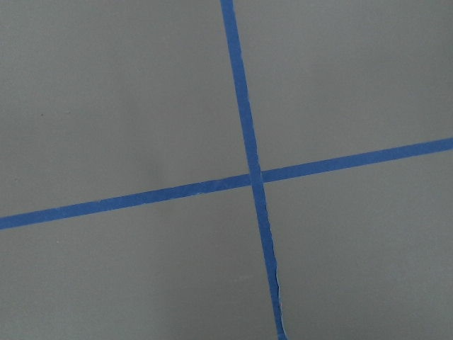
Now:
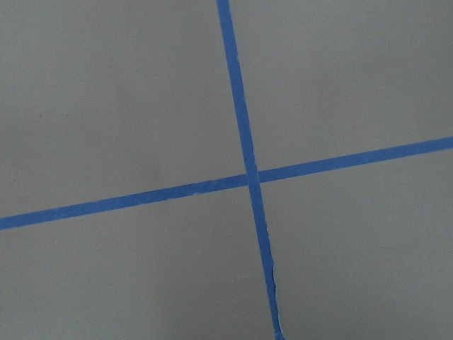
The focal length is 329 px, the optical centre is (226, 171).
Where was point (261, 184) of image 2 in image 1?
[264, 184]
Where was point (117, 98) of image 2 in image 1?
[119, 97]
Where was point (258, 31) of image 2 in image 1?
[262, 29]
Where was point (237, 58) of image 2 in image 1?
[241, 56]
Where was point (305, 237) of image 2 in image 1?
[308, 238]
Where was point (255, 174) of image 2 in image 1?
[258, 174]
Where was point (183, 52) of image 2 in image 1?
[186, 51]
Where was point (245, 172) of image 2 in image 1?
[248, 172]
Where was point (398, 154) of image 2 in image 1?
[403, 154]
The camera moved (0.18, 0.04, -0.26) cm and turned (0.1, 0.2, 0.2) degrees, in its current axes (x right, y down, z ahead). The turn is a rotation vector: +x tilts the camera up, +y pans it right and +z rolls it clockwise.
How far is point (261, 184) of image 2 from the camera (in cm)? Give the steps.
Match in image 1: (264, 184)
Lens distortion: small
Corrected for the turn = (264, 184) rotated by (-0.1, -0.2, -0.2) degrees = (263, 184)
Shift in x = 263 - 261 = 2 px, too small to triangulate
Depth ≈ 28.6 cm
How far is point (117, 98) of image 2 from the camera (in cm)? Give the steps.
Match in image 1: (119, 97)
Lens distortion: small
Corrected for the turn = (119, 97) rotated by (-0.1, -0.2, -0.2) degrees = (118, 98)
Shift in x = 118 - 117 = 1 px, too small to triangulate
Depth ≈ 27.8 cm
